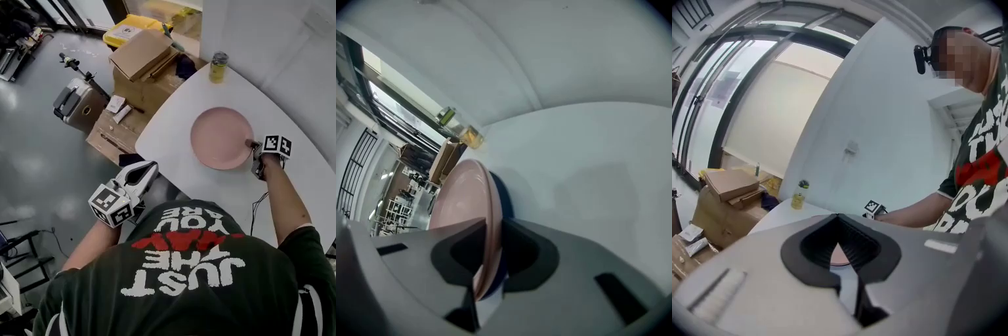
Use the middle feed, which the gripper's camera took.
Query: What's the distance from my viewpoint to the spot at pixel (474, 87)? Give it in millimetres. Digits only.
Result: 284
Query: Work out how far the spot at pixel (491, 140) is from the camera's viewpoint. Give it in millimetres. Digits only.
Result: 335
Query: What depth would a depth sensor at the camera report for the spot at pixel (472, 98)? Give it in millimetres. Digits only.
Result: 326
